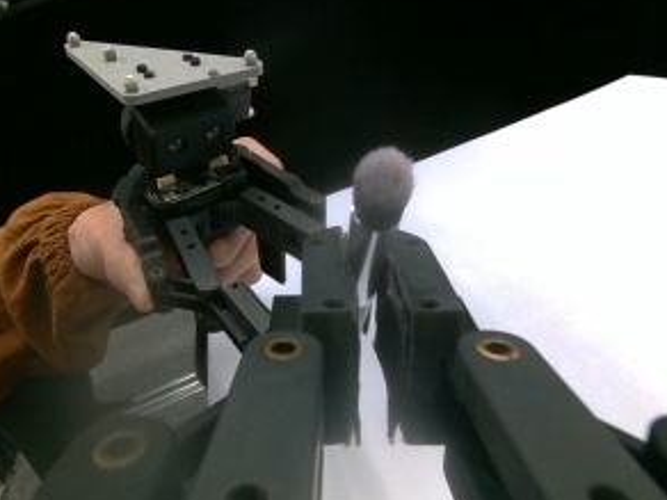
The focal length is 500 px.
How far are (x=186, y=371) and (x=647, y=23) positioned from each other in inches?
51.35

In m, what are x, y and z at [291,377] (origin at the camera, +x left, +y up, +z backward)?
(0.005, -0.016, -0.064)

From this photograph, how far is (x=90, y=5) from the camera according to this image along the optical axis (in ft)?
2.873

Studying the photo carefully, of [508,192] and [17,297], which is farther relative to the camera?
[508,192]

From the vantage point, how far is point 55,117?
95.1cm

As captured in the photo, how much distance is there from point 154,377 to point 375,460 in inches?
48.67

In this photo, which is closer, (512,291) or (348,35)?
(512,291)

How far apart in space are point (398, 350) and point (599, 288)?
0.254 m

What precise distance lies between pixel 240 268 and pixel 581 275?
20.4 cm

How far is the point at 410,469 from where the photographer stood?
23.2 centimetres

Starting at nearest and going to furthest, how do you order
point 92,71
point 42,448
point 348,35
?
point 92,71 → point 42,448 → point 348,35

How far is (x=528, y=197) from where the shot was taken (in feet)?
1.305

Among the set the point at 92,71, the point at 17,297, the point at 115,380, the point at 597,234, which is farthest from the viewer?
the point at 115,380

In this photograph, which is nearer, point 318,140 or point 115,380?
point 318,140

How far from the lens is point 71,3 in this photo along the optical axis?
0.870m

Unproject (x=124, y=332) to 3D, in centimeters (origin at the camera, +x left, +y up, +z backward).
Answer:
(67.5, -26.5, -158.3)

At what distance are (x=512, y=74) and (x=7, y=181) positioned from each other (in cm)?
104.0

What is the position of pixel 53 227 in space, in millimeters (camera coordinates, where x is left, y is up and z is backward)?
(176, 14, -304)

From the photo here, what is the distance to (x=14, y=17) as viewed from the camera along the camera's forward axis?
865 millimetres

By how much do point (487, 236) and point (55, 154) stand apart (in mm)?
934

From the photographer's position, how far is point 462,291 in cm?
32.7

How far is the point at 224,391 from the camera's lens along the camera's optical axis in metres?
0.310

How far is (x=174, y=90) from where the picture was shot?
0.215 m
